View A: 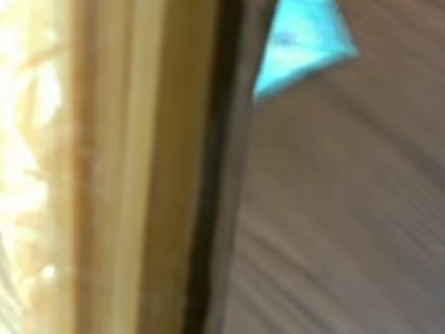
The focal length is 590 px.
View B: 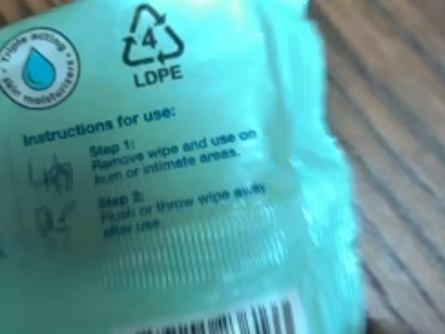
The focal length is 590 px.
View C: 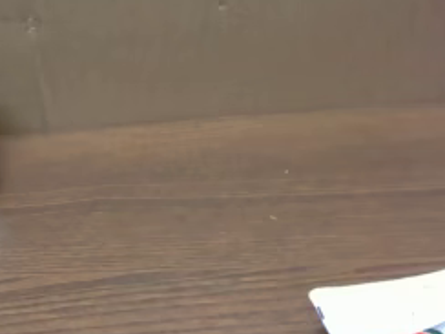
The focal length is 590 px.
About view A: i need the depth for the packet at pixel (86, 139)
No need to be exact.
6 cm.
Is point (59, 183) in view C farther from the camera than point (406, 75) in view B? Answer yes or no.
Yes.
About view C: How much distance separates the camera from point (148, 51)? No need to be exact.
61 cm.
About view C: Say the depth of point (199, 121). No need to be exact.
64 cm.
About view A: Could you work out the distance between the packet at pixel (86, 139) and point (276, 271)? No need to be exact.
34 cm.
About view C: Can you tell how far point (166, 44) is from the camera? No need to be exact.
61 cm.
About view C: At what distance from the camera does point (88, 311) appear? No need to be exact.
38 cm.
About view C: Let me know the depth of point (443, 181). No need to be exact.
51 cm.
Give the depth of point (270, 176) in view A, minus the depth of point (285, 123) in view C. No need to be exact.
-22 cm.
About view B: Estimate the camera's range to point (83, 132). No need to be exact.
10 cm.
